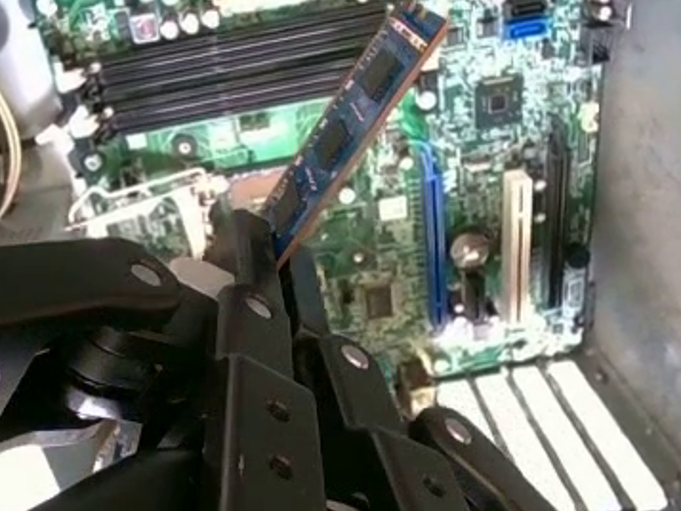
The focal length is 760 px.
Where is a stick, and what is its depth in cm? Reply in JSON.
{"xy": [359, 117], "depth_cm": 14.1}
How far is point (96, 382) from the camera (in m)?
0.109
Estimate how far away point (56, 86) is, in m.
0.342
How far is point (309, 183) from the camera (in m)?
0.148
